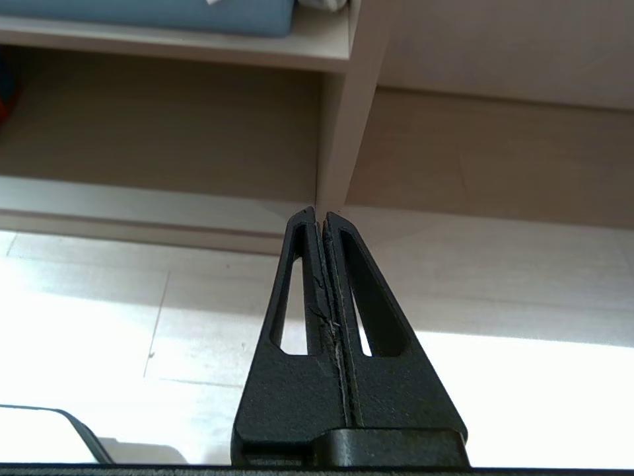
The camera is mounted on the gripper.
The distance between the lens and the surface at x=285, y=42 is 47.4cm.
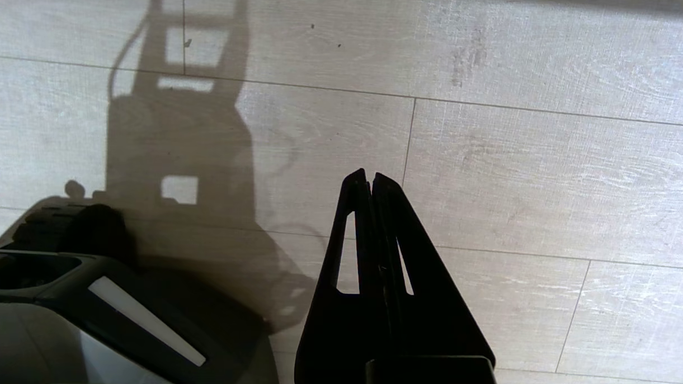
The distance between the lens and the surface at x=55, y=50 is 43.5cm.
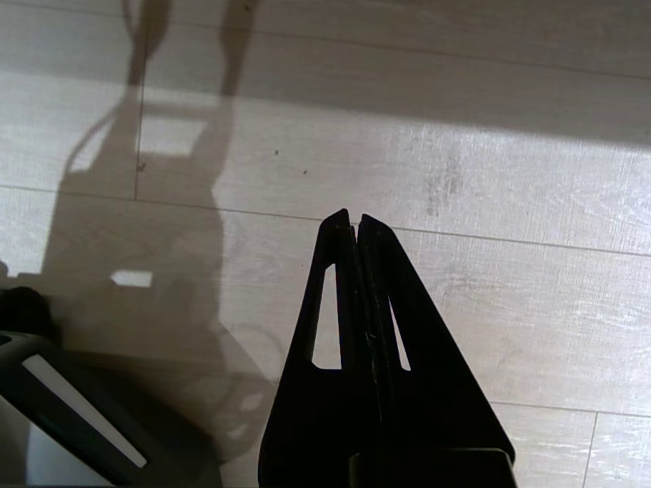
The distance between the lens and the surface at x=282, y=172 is 51.5cm.
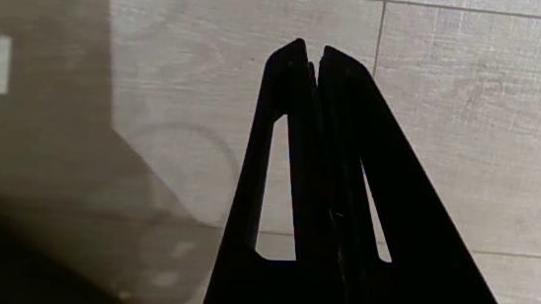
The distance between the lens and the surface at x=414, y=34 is 46.6cm.
